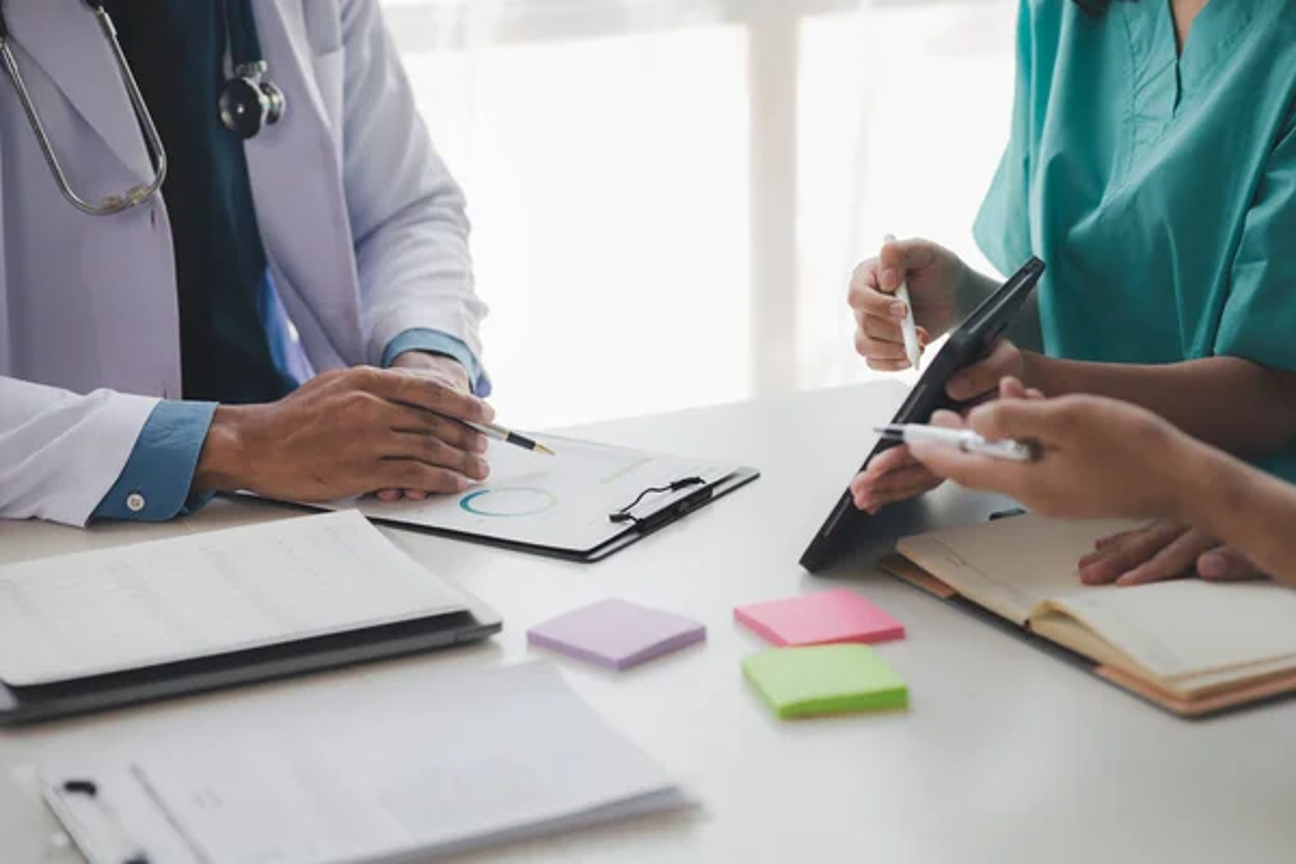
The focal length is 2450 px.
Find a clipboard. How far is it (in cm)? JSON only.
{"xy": [567, 502], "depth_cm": 152.6}
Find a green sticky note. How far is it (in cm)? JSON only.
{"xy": [826, 681], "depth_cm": 123.6}
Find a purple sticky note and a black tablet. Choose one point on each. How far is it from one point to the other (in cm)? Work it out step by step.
Purple sticky note: at (616, 633), depth ~ 130.6 cm
Black tablet: at (929, 400), depth ~ 137.0 cm
Gap across the image ~ 21.5 cm
Depth gap = 137.0 - 130.6 = 6.4 cm
Straight-line distance = sqrt(gap across the image**2 + depth gap**2) = sqrt(21.5**2 + 6.4**2) = 22.4 cm
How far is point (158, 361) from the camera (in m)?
1.783
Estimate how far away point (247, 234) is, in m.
1.874
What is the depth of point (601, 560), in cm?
143.5
